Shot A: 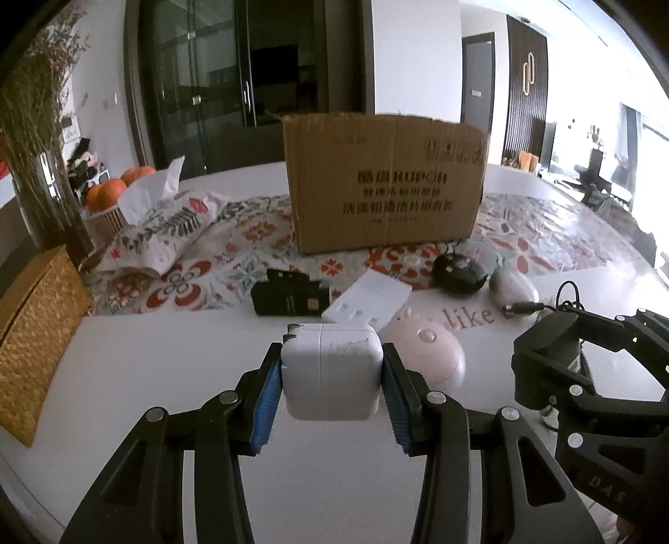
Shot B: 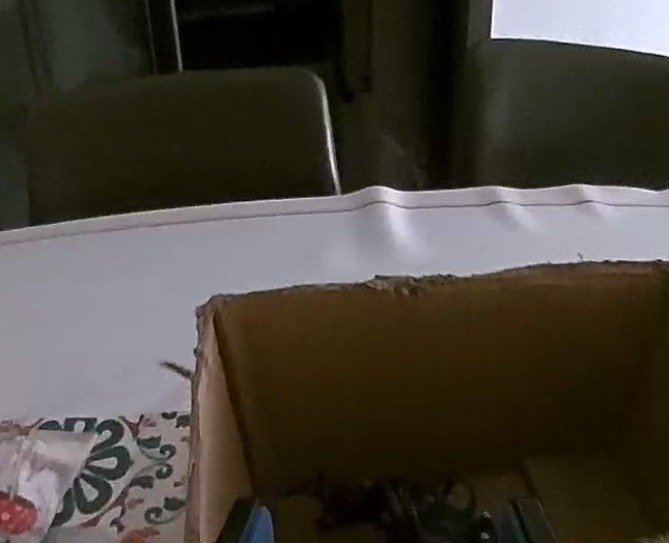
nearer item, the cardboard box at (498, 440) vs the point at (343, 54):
cardboard box at (498, 440)
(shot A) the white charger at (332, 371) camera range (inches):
4
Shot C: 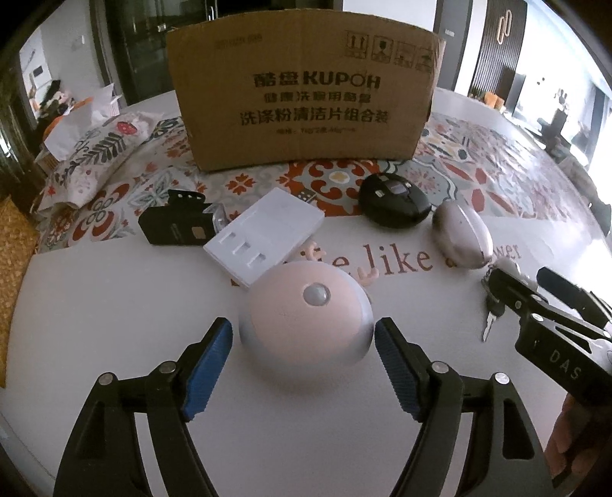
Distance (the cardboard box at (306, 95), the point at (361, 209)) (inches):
4
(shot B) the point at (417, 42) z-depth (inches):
63
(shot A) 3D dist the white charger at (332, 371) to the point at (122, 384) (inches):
8
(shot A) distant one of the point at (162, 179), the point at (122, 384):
point at (162, 179)
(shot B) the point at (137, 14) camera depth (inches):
56
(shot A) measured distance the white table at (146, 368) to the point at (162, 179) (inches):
10
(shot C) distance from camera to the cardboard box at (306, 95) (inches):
6
